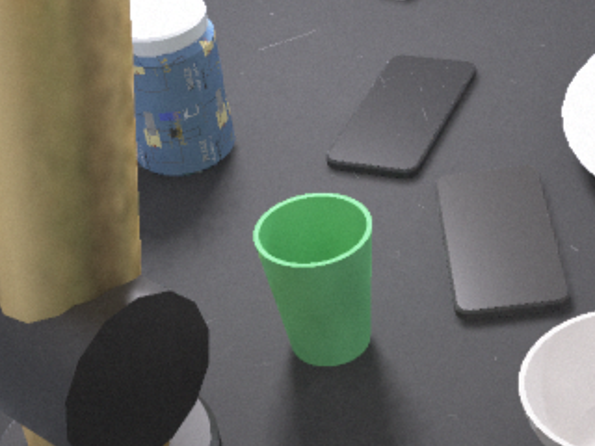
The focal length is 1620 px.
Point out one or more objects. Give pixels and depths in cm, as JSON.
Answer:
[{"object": "phone", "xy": [402, 118], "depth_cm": 115.8}]

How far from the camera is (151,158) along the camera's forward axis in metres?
1.144

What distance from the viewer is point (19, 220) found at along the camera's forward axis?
772 mm

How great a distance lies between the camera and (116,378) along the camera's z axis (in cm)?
79.9

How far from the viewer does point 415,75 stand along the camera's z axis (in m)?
1.200
